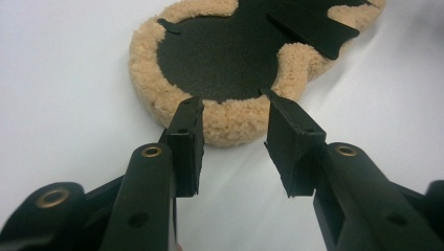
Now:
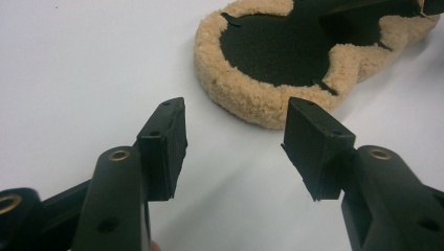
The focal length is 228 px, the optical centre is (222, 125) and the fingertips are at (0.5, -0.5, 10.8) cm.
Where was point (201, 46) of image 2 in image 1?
[135, 64]
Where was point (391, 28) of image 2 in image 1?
[339, 20]
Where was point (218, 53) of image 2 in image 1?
[154, 71]
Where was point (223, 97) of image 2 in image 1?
[165, 120]
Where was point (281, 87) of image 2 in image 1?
[226, 103]
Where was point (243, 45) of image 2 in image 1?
[184, 56]
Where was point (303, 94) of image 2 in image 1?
[249, 109]
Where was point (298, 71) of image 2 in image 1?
[245, 81]
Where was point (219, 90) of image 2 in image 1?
[159, 113]
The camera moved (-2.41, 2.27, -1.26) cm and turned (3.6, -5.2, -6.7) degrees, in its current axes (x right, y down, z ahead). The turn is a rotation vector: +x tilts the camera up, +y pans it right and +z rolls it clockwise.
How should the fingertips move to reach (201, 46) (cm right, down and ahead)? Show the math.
Match in image 1: (135, 64)
Lens distortion: small
With the camera's turn undone = (135, 64) rotated by (-3.6, 5.2, 6.7) degrees = (166, 72)
Disparity in x = 166 − 201 = -35 px
Pixels from centre = 166 − 222 = -56 px
Depth = (focal length × move right − pixels from centre × move ahead) ÷ disparity = (228 × (-2.41) − (-56) × (-1.26)) ÷ (-35) = (-549.48 − 70.56) ÷ (-35) = -620.04 ÷ (-35) = 17.7 cm
Right of the camera = (x − centre x) × depth ÷ focal length = (201 − 222) × 17.7 ÷ 228 = -1.6 cm
Down from the camera = (y − centre y) × depth ÷ focal length = (46 − 125) × 17.7 ÷ 228 = -6.1 cm
From the fingertips = (right, down, depth) − fingertips = (-1.6, -6.1, 17.7) − (0.5, -0.5, 10.8) = (-2.1, -5.6, 6.9) cm
Between the fingers? no
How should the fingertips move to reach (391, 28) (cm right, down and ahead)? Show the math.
Match in image 1: (339, 20)
Lens distortion: small
With the camera's turn undone = (339, 20) rotated by (-3.6, 5.2, 6.7) degrees = (374, 48)
Disparity in y = 48 − 28 = 20 px
Pixels from centre = 48 − 125 = -77 px
Depth = (focal length × move down − pixels from centre × move ahead) ÷ disparity = (228 × 2.27 − (-77) × (-1.26)) ÷ 20 = (517.56 − 97.02) ÷ 20 = 420.54 ÷ 20 = 21.0 cm
Right of the camera ≈ 15.7 cm
Down from the camera ≈ -9.1 cm
From the fingertips = (right, down, depth) − fingertips = (15.7, -9.1, 21.0) − (0.5, -0.5, 10.8) = (15.2, -8.6, 10.2) cm
Between the fingers? no
